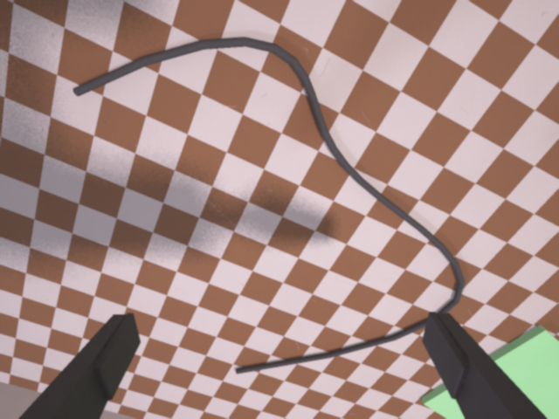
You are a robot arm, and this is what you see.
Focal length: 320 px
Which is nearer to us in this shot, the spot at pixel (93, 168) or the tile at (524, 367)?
spot at pixel (93, 168)

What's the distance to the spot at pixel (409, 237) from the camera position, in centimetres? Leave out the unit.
16.9

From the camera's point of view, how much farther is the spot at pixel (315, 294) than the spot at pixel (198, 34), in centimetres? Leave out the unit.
5.9

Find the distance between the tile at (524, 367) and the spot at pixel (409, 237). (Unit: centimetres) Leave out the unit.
13.3

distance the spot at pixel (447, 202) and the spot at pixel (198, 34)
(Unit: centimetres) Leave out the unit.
14.0

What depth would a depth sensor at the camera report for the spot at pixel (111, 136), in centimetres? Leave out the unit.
14.6

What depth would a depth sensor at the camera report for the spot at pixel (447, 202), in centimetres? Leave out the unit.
16.0

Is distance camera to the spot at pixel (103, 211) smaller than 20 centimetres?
Yes

